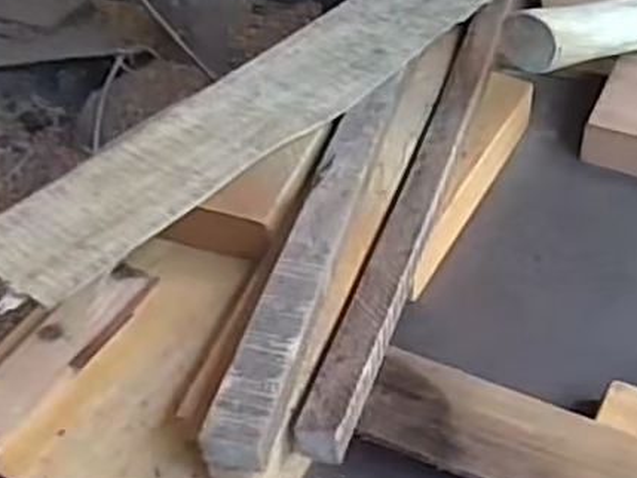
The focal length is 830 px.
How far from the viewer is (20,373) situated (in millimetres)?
410

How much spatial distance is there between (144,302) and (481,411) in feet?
0.59

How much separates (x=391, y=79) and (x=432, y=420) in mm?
204

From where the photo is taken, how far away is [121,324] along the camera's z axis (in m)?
0.43

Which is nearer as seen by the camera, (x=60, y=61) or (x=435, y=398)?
(x=435, y=398)

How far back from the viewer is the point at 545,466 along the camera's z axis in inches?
14.86

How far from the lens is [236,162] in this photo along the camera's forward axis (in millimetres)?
433

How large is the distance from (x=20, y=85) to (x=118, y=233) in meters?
1.39

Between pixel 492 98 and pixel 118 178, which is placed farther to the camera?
pixel 492 98

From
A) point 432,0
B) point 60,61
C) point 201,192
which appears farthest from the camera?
point 60,61

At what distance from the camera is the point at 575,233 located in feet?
1.66

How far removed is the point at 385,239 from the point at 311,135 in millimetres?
75

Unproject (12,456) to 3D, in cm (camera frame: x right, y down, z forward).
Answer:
(-13.6, 9.7, 38.5)

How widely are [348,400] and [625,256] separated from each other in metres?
0.23

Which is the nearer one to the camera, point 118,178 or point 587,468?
point 587,468

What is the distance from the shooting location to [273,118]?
465mm

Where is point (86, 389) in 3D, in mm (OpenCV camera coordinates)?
(-109, 71, 405)

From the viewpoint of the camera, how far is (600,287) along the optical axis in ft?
1.57

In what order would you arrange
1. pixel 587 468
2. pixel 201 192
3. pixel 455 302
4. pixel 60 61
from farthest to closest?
pixel 60 61 > pixel 455 302 > pixel 201 192 > pixel 587 468

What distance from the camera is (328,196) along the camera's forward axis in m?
0.42

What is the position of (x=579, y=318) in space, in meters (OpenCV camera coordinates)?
(0.151, 0.046, 0.468)

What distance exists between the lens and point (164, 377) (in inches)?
16.22

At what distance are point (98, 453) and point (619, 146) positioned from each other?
36.4 cm
